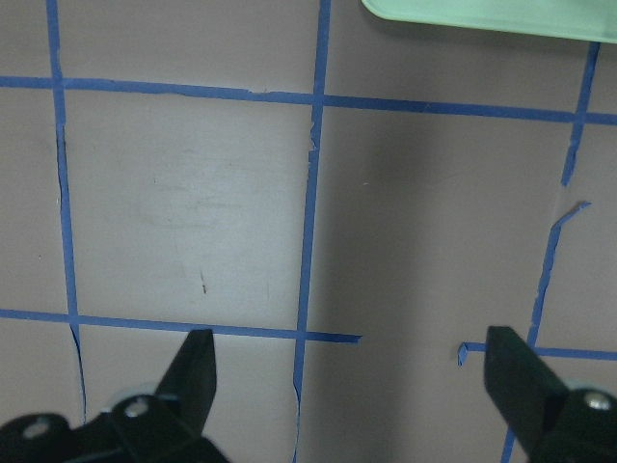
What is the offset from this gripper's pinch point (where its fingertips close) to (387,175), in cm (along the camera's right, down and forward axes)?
(5.5, -9.0, 26.5)

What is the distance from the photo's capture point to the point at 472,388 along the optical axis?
0.483 metres

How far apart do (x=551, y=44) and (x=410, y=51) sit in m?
0.123

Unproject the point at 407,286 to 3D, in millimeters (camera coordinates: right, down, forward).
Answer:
(91, 57, 454)

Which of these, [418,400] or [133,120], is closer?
[133,120]

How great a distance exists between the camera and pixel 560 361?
47.3 centimetres

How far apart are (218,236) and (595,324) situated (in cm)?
39.3

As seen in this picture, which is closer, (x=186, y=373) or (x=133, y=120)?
(x=186, y=373)

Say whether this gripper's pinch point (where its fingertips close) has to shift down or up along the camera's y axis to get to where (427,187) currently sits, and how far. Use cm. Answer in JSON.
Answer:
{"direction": "up", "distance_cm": 7.9}

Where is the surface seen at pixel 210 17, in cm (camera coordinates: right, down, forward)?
(-9.2, -18.4, 39.1)

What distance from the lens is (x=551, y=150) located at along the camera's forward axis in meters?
0.416

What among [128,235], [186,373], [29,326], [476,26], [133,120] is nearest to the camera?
[186,373]

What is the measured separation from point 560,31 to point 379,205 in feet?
0.707

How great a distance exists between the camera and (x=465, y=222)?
0.435m

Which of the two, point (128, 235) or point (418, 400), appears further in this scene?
point (418, 400)

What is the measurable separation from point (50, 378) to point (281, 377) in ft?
0.831

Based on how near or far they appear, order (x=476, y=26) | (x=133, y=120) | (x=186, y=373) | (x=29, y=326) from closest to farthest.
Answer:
(x=186, y=373) < (x=476, y=26) < (x=133, y=120) < (x=29, y=326)

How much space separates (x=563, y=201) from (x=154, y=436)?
43.7 centimetres

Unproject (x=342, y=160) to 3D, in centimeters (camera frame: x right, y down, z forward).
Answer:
(2.5, -6.5, 42.1)

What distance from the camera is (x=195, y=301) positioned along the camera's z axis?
462 mm

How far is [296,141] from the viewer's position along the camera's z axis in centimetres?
41.7

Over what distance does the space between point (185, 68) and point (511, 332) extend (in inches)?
14.29

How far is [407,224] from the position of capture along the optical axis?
17.21 inches

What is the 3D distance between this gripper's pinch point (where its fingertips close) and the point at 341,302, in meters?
0.303

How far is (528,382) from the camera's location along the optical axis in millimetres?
114

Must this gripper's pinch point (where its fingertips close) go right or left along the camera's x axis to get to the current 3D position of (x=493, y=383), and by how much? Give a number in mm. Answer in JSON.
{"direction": "right", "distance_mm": 43}

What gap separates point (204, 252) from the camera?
1.465 feet
